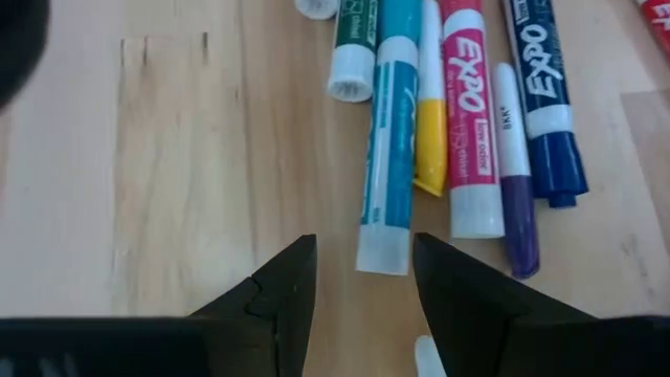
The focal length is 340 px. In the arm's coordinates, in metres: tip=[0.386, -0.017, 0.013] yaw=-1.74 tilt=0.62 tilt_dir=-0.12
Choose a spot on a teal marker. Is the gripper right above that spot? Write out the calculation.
Teal marker: pixel (387, 168)
Where the gripper would land: (367, 253)
Error right in the image ≈ 0.008 m
Error up in the image ≈ 0.030 m
Image right, in the arm's axes = (cos(yaw), sin(yaw)) = (cos(-1.74), sin(-1.74)) = (-0.168, -0.986)
Image up, in the arm's axes = (-sin(yaw), cos(yaw)) = (0.986, -0.168)
Move = error right * image right + error up * image up = 0.008 * (-0.168, -0.986) + 0.030 * (0.986, -0.168) = (0.028, -0.013) m
Goal = tip + move = (0.386, -0.017) + (0.028, -0.013) = (0.414, -0.030) m
Distance to move = sqrt(0.028^2 + (-0.013)^2) = 0.031 m
Lined up (within 0.02 m)? 0.031 >= 0.02, so no
